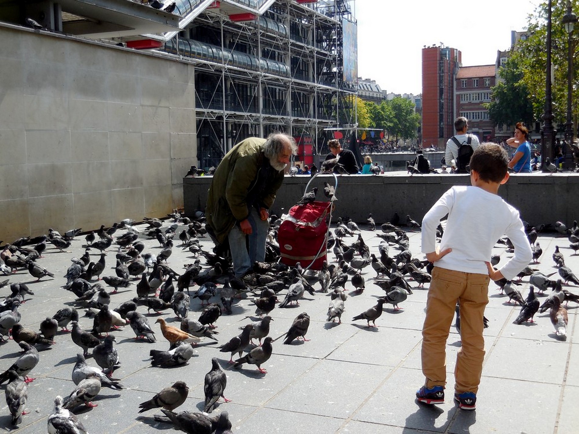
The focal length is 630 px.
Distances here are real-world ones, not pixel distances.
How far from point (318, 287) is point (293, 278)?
457mm

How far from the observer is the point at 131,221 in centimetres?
1371

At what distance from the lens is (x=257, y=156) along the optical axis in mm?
7742

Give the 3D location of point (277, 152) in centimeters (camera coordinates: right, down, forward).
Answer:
(-14, -78, 757)

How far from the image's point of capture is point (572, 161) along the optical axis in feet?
82.8

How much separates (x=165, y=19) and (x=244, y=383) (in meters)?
14.0

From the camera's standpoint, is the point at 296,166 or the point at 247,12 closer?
the point at 296,166

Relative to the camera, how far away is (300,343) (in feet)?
18.4

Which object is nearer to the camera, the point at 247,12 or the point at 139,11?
the point at 139,11

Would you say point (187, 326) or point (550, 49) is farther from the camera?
point (550, 49)

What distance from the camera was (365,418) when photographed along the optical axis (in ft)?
12.8

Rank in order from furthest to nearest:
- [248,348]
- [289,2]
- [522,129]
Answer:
[289,2] → [522,129] → [248,348]

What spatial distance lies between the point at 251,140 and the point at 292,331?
319 cm

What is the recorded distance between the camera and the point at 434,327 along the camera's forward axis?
3.89 metres

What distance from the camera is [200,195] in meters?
15.4

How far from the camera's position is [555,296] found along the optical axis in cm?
610

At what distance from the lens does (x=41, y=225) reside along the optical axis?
12.1 meters

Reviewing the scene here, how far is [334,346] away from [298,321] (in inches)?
14.9

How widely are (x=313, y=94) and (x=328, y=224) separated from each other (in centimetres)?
5263

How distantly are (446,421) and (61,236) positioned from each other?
31.8 feet

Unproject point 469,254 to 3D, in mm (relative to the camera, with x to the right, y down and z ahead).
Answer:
(1091, 227, 3818)

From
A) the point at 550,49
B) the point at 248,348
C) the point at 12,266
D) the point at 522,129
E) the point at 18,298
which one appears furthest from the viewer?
the point at 550,49

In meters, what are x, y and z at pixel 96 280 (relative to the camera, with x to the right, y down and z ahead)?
(-2.63, 0.86, 8.58)
